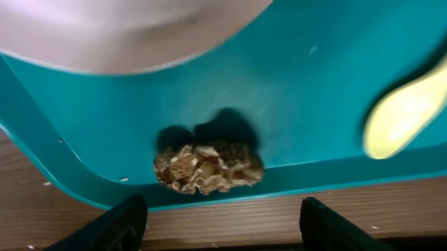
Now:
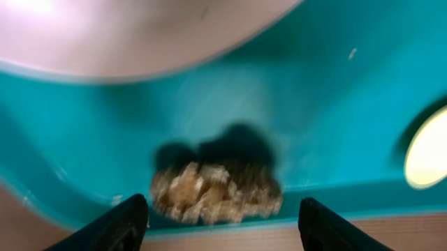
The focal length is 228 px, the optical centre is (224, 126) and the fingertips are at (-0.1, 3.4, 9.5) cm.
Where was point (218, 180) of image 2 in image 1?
[209, 159]
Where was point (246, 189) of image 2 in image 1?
[232, 165]
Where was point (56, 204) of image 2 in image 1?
[74, 184]
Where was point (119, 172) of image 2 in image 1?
[126, 155]
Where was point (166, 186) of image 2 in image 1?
[165, 166]
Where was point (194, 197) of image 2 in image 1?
[190, 173]
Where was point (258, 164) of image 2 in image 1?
[241, 144]
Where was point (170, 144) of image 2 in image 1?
[169, 127]
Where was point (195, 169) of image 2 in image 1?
[190, 150]
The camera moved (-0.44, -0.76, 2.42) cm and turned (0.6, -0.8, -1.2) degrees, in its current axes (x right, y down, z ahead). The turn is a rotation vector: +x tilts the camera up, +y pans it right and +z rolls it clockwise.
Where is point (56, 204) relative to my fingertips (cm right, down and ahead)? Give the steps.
In image 1: (74, 184)
Lens distortion: small
Corrected for the turn = (74, 184) rotated by (-0.6, 0.8, 1.2) degrees = (77, 183)
Parallax in x = 77 − 56 = 21 px
Pixels from centre = 77 − 224 = -147 px
Depth = (focal length × move right − pixels from centre × move ahead) / parallax = (228 × (-0.44) − (-147) × 2.42) / 21 = (-100.32 − (-355.74)) / 21 = 255.42 / 21 = 12.2 cm
Right of the camera ≈ -9.1 cm
Down from the camera ≈ 4.3 cm
From the fingertips = (right, down, depth) − fingertips = (-9.1, 4.3, 12.2) − (-0.1, 3.4, 9.5) = (-9.0, 0.9, 2.7) cm
Would closing now pinch that exact spot? no
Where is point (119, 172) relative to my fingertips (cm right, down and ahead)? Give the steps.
In image 1: (126, 155)
Lens distortion: small
Corrected for the turn = (126, 155) rotated by (-0.6, 0.8, 1.2) degrees = (129, 155)
Parallax in y = 155 − 172 = -17 px
Pixels from centre = 155 − 126 = 29 px
Depth = (focal length × move down − pixels from centre × move ahead) / parallax = (228 × (-0.76) − 29 × 2.42) / (-17) = (-173.28 − 70.18) / (-17) = -243.46 / (-17) = 14.3 cm
Right of the camera = (x − centre x) × depth / focal length = (119 − 224) × 14.3 / 228 = -6.6 cm
Down from the camera = (y − centre y) × depth / focal length = (172 − 126) × 14.3 / 228 = 2.9 cm
From the fingertips = (right, down, depth) − fingertips = (-6.6, 2.9, 14.3) − (-0.1, 3.4, 9.5) = (-6.5, -0.5, 4.8) cm
Would closing now pinch that exact spot? no
